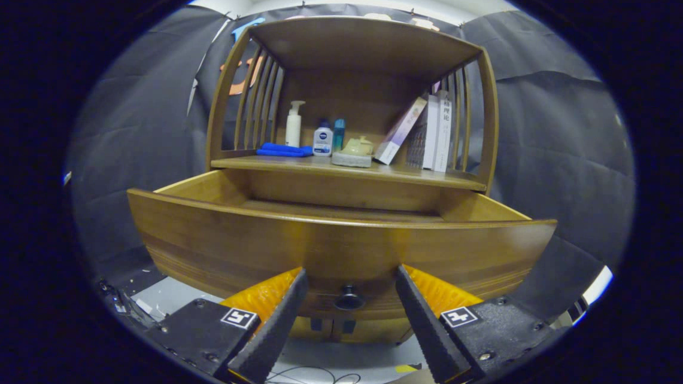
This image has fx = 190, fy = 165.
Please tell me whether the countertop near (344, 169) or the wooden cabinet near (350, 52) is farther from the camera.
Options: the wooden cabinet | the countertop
the wooden cabinet
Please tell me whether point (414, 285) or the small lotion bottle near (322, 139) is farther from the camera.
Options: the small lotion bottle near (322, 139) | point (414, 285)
the small lotion bottle near (322, 139)
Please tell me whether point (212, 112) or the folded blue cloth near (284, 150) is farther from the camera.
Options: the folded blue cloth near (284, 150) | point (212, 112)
the folded blue cloth near (284, 150)
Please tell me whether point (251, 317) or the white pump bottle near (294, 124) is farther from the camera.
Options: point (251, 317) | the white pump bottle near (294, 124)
the white pump bottle near (294, 124)
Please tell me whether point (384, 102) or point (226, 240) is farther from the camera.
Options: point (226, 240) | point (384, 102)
point (384, 102)
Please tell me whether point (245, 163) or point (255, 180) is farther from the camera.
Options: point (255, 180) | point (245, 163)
point (255, 180)
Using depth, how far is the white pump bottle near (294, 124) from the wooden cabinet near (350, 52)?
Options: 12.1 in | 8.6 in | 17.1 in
12.1 in
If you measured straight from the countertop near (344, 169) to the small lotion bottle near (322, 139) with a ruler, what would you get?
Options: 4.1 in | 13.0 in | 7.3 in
13.0 in
